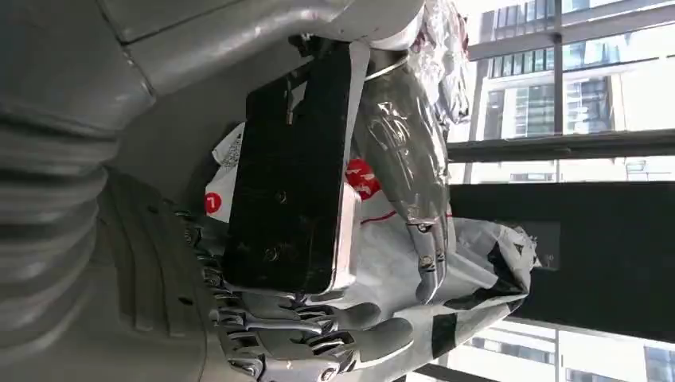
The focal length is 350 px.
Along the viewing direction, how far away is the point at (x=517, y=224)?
About 352 millimetres.
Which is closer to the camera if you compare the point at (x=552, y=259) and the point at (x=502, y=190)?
The point at (x=552, y=259).
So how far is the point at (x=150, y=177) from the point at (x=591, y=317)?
About 383 millimetres.
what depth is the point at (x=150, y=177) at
About 275 millimetres.
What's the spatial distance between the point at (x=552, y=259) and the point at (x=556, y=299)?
About 37 millimetres.
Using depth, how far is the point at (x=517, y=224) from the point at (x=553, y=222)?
About 32 millimetres.
